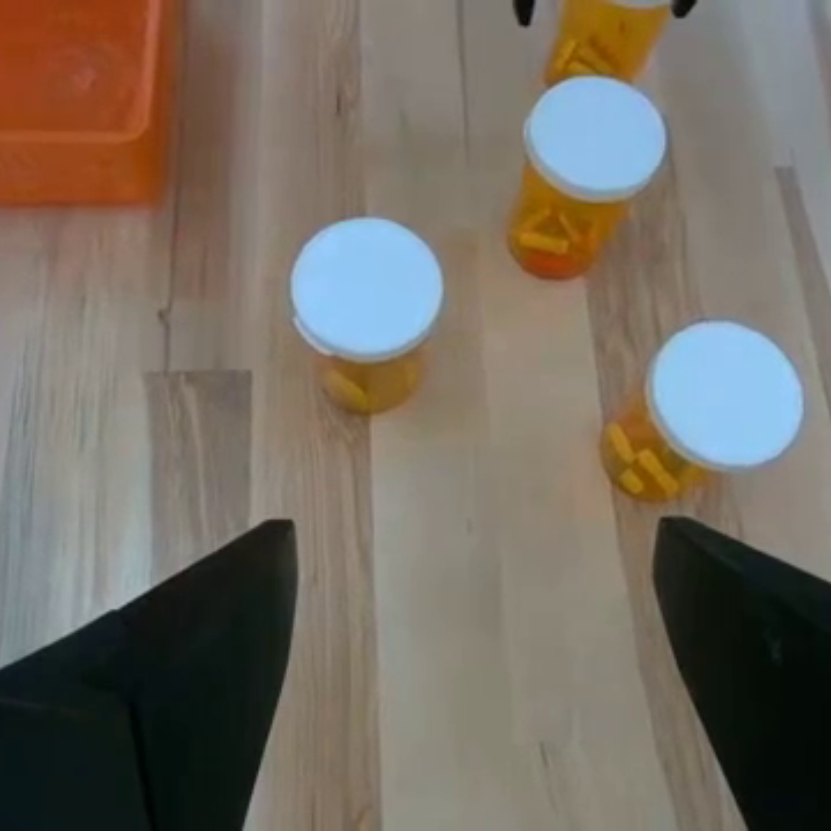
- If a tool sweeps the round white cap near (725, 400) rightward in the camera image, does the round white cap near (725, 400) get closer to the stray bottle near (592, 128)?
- no
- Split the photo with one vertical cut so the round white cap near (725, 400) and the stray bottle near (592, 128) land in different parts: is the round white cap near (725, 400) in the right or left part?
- right
